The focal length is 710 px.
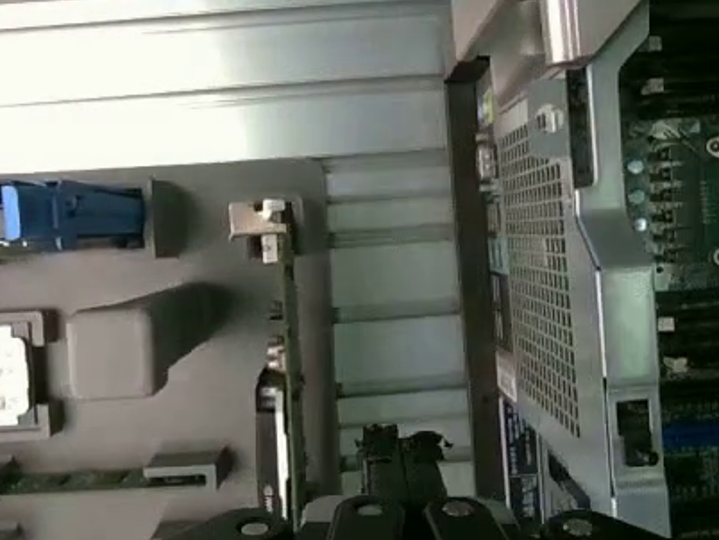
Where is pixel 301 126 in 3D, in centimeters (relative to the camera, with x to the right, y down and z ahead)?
(-3.0, -7.5, 36.7)

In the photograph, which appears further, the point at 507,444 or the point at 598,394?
the point at 507,444

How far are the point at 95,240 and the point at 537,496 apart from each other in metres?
0.248

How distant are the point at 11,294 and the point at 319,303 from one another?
0.524 ft

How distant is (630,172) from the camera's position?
0.352m

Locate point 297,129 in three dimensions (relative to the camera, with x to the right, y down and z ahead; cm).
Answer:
(-3.2, -7.4, 36.7)

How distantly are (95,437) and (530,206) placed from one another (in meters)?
0.252

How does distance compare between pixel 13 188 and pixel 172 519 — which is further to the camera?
pixel 172 519

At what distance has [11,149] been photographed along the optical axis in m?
0.368

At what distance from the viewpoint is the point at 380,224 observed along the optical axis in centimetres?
37.0

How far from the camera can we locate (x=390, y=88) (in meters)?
0.365

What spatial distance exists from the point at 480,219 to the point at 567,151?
13.7cm

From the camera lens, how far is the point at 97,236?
0.922ft

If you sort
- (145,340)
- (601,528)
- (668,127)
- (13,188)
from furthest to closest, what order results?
(668,127) → (145,340) → (13,188) → (601,528)

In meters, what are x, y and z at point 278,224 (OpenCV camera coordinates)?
(-0.029, -0.016, 0.248)

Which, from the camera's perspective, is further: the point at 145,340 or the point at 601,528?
the point at 145,340

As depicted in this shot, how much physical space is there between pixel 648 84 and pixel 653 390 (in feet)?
0.615

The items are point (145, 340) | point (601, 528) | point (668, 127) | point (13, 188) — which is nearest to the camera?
point (601, 528)

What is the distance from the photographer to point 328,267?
0.370 m

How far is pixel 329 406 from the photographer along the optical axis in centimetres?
37.3

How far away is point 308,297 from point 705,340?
0.666 feet

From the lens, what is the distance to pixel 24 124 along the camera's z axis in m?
0.367

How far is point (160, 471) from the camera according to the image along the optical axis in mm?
347
